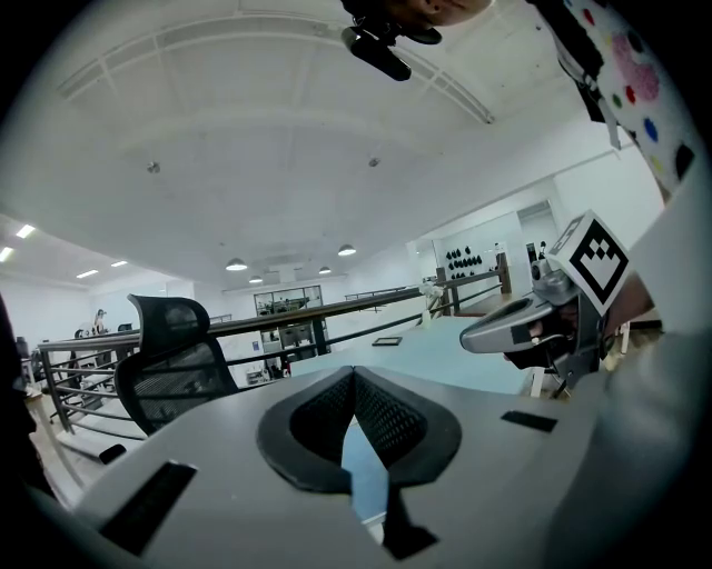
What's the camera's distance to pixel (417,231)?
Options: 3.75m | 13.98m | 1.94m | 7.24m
3.75m
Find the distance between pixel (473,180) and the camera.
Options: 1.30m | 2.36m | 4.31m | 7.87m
2.36m
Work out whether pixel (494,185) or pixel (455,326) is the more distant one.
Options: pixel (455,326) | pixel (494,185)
pixel (494,185)
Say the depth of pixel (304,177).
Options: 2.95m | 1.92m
2.95m
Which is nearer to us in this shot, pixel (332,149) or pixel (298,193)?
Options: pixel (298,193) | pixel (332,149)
pixel (332,149)
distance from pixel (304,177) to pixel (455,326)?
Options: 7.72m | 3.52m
3.52m
